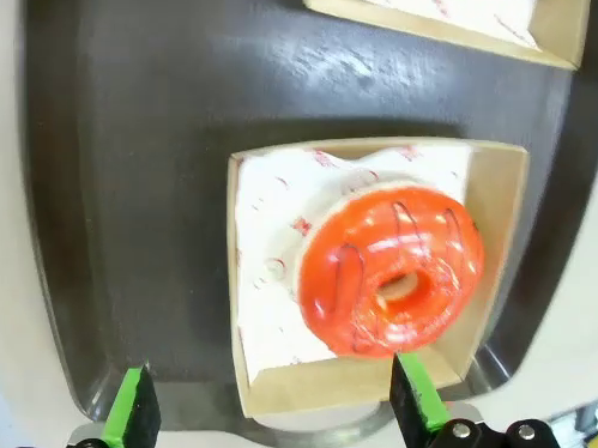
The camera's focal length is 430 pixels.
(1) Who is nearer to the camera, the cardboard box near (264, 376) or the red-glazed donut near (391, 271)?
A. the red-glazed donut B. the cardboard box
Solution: A. the red-glazed donut
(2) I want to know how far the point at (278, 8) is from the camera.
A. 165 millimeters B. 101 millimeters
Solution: A. 165 millimeters
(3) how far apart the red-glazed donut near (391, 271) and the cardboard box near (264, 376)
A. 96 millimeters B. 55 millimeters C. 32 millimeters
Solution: A. 96 millimeters
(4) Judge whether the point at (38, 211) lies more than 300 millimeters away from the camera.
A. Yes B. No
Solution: B. No
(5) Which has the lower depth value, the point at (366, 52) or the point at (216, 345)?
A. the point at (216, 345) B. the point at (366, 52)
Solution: B. the point at (366, 52)
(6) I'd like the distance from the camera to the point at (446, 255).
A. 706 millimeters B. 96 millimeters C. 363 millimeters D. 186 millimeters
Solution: D. 186 millimeters
